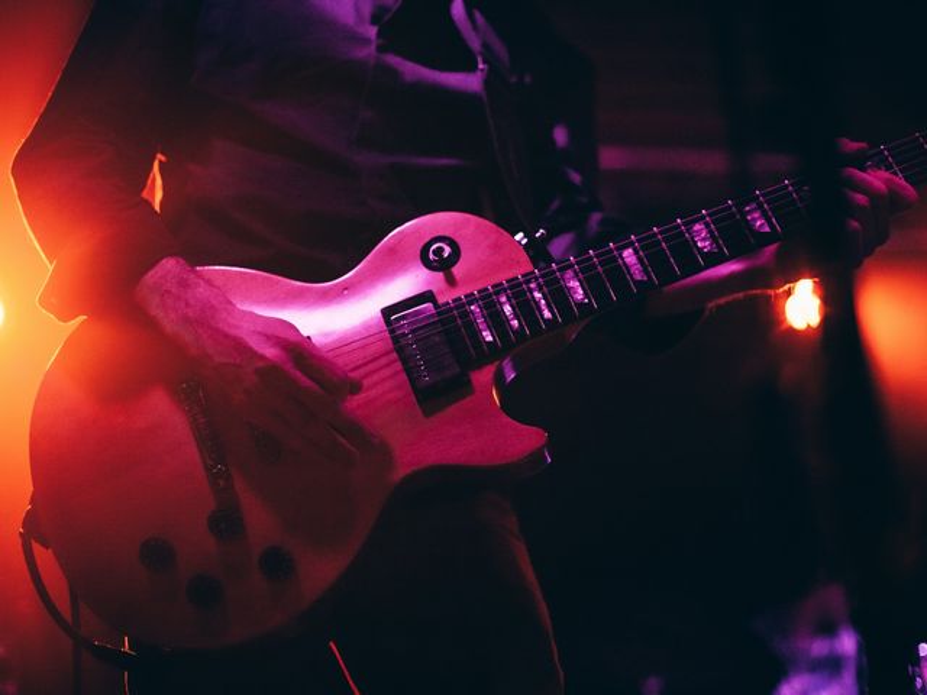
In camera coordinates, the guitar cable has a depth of twenty-eight inches.
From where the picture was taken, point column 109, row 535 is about twenty-seven inches away.
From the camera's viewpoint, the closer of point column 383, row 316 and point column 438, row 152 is point column 383, row 316.
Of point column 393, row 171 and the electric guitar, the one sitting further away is point column 393, row 171.
